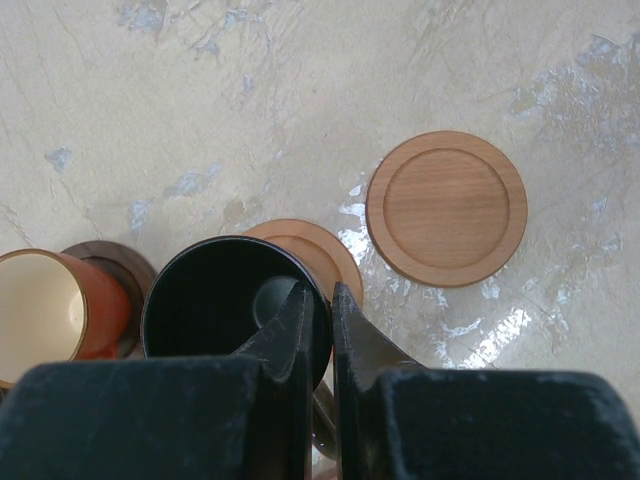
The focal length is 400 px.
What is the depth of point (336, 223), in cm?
23.4
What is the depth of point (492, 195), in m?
0.22
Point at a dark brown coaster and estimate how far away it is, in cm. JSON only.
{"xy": [112, 257], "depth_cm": 23.8}
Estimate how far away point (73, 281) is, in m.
0.18
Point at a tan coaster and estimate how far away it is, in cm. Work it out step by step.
Location: (447, 197)
Opposite edges: (366, 209), (526, 209)
Span in pixels = 526 - 366 = 160 px
Physical span: about 8.9 cm
Distance from the camera = focal length * physical span / span in pixels = 400 * 8.9 / 160 = 22.2 cm
